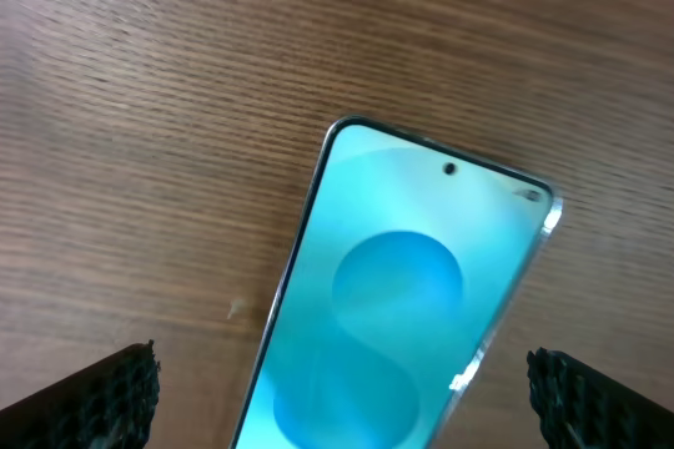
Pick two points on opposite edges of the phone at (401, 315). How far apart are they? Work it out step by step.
True size ≈ 7.2 cm
Opposite edges: (282, 277), (488, 343)
Size in pixels = sqrt((488 - 282)^2 + (343 - 277)^2) = 216 px
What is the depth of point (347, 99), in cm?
11.5
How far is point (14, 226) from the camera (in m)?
0.12
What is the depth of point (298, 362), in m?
0.14
